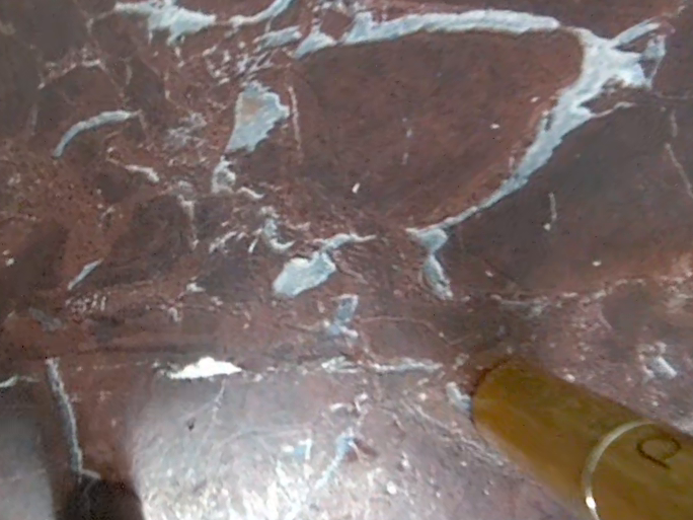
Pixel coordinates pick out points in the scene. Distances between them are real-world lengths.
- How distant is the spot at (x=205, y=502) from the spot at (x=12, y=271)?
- ~6.1 cm
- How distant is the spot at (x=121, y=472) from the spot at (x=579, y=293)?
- ~10.3 cm
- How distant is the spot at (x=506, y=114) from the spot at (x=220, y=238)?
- ~6.3 cm
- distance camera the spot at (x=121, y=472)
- ~13.8 cm
